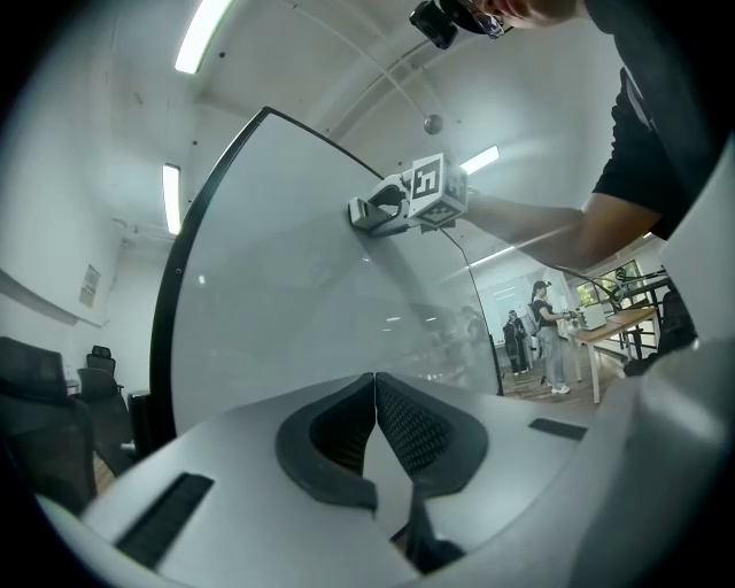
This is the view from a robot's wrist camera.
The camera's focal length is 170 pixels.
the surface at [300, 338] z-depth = 19.7 centimeters
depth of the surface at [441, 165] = 19.4 centimeters
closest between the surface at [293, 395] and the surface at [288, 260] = the surface at [293, 395]
